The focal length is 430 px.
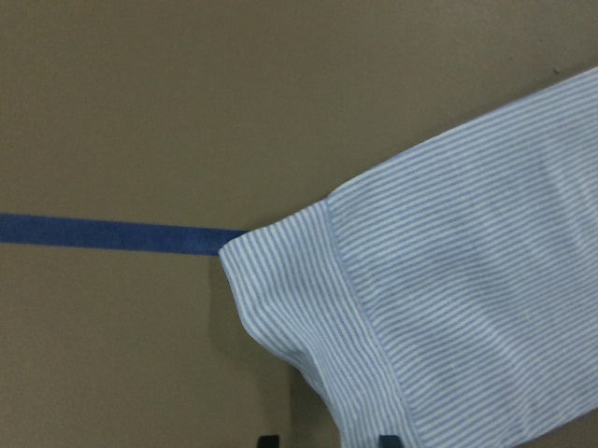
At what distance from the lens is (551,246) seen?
177 millimetres

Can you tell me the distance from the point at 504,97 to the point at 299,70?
8.3 centimetres

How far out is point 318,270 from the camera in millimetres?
158

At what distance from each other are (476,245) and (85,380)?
153 millimetres

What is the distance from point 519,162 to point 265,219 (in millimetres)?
102

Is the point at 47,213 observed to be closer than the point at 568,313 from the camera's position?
Yes

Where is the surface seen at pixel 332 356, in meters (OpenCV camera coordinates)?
(0.012, 0.046, 0.156)

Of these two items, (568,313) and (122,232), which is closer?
(122,232)

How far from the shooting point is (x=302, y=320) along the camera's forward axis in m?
0.154

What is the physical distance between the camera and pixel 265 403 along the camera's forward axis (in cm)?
16.4

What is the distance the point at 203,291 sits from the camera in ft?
0.521

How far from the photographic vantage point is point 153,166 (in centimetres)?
15.4

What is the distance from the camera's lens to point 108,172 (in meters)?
0.151

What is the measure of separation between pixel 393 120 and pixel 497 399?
0.118m

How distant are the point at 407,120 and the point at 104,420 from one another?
158 millimetres

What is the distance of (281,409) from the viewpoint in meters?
0.165

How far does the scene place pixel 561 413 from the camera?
17.9 centimetres

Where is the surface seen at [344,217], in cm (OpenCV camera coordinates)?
(1.6, -0.4, 15.9)

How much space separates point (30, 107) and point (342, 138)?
10.9cm

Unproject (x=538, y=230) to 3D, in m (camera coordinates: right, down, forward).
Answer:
(0.097, 0.001, 0.175)
